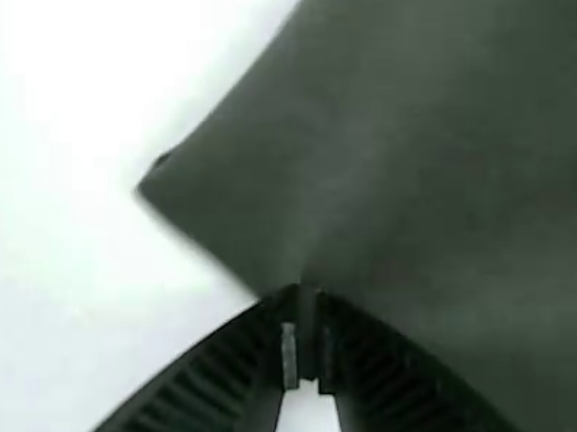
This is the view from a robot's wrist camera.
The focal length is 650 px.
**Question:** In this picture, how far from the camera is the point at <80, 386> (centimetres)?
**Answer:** 15.3 centimetres.

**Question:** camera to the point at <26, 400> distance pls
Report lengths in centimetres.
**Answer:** 15.7 centimetres.

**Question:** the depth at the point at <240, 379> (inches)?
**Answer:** 4.1 inches.

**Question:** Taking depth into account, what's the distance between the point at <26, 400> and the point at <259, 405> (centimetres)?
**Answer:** 7.7 centimetres.

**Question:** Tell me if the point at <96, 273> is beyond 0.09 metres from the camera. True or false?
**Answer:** True.

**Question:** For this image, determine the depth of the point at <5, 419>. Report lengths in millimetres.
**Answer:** 159 millimetres.

